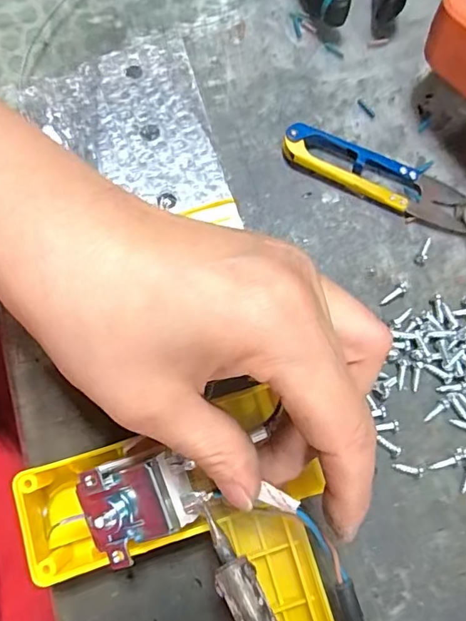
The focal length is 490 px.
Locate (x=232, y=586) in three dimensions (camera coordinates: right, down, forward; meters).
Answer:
(0.000, 0.091, 0.157)

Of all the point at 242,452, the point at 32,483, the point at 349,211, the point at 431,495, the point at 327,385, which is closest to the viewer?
the point at 327,385

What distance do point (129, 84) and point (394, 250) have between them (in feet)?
0.489

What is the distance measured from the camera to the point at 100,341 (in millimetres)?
129

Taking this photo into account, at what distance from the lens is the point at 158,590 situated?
20.3 cm

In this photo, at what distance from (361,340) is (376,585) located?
4.65 inches

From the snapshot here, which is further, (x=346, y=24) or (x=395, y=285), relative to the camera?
(x=346, y=24)

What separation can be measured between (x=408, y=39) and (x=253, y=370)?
0.759ft

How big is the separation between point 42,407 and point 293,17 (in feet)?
0.770

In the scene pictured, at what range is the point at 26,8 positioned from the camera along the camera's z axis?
0.265 m

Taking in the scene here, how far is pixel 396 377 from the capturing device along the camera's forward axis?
0.222 meters

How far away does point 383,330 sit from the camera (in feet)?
0.533

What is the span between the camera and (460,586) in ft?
0.670

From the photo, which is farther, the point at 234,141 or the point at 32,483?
the point at 234,141

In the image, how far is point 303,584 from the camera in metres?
0.187

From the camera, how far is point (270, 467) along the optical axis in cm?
16.4

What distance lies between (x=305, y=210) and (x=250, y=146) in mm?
44

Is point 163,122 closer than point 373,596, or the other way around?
point 373,596

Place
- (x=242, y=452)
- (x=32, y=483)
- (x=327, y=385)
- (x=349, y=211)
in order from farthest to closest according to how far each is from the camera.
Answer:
1. (x=349, y=211)
2. (x=32, y=483)
3. (x=242, y=452)
4. (x=327, y=385)

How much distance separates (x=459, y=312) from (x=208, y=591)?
169 mm

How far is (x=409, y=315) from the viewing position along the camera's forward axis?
0.750 feet

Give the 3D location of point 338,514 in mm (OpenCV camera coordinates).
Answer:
(32, 61, 143)

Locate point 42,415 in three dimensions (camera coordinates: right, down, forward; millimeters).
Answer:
(-84, 47, 220)
